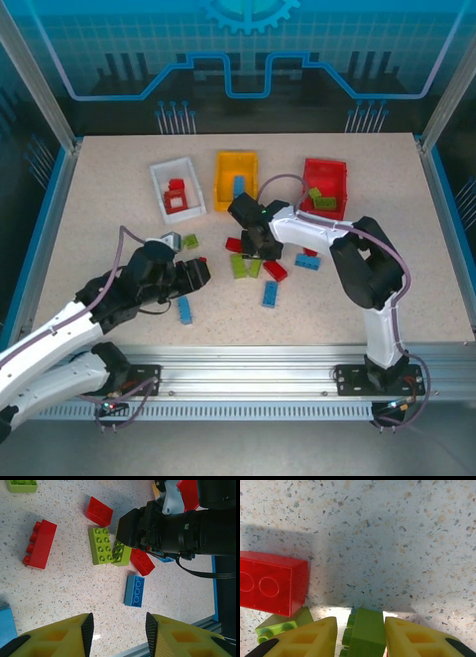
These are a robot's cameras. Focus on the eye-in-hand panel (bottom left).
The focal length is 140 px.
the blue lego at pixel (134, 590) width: 38 mm
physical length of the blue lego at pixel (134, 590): 65 mm
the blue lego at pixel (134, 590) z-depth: 296 mm
